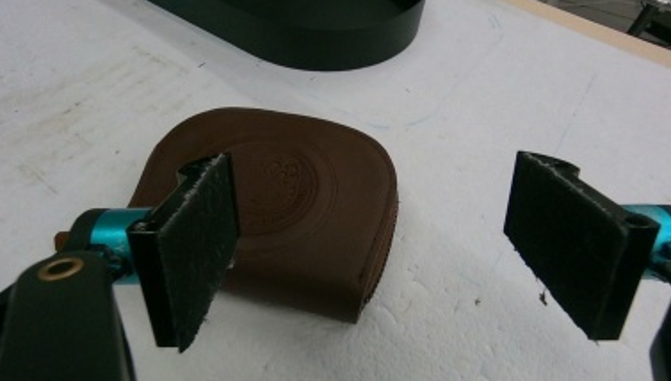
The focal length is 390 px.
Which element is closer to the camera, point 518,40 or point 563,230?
point 563,230

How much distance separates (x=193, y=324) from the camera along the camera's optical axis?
0.080m

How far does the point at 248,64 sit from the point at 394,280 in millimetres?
168

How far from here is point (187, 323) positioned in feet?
0.255

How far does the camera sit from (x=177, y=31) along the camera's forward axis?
0.888 feet

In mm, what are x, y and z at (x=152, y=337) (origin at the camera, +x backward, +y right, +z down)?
(-145, -69, 55)

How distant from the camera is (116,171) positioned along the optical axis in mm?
192

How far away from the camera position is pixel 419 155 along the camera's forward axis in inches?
8.31

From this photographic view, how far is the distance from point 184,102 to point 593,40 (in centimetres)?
30.4

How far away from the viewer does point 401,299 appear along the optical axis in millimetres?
160

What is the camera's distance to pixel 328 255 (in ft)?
0.463

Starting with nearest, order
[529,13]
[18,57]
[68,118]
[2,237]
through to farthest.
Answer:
[2,237] → [68,118] → [18,57] → [529,13]

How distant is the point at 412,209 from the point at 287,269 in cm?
7.7

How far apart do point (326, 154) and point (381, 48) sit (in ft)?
0.385

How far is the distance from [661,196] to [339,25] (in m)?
0.228

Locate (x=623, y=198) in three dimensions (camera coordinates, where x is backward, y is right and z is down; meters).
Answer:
(-0.201, 0.153, 0.004)

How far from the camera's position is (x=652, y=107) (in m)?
0.250

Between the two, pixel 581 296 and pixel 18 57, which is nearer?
pixel 581 296

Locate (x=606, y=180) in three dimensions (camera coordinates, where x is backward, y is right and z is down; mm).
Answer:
(-208, 148, -5)

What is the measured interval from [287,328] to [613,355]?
13.0cm

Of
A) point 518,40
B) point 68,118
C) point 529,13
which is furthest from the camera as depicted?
point 529,13

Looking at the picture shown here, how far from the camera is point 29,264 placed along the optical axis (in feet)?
0.525

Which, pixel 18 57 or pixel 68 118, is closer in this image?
pixel 68 118
